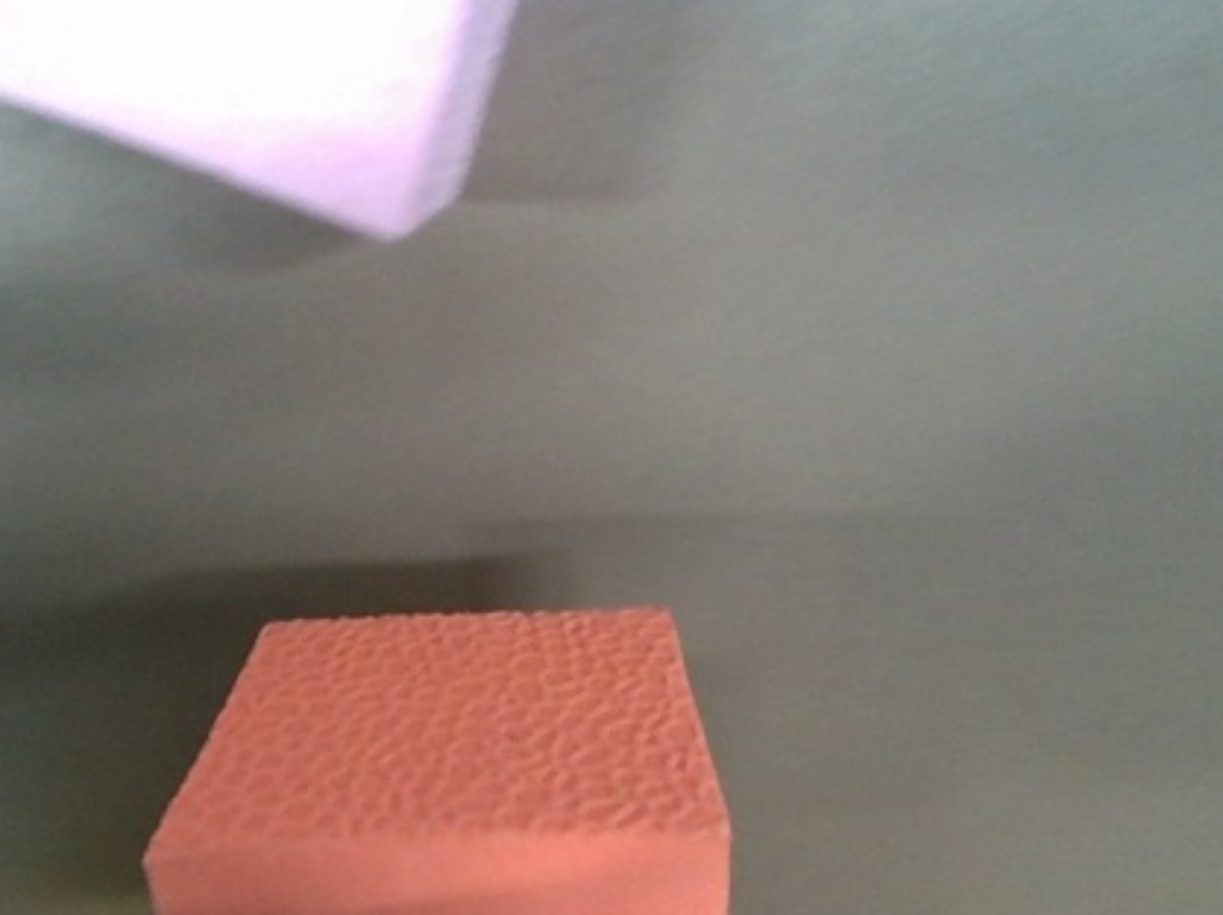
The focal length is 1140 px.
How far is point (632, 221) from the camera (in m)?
0.196
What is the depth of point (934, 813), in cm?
23.5
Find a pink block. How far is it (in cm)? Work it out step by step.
Position in the image: (441, 851)
Edges: (156, 907), (725, 907)
Apparent span = 725 - 156 = 569 px
Physical span ≈ 5.8 cm
Depth = focal length · physical span / apparent span = 1140 · 5.8 / 569 = 11.6 cm
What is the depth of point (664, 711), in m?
0.136
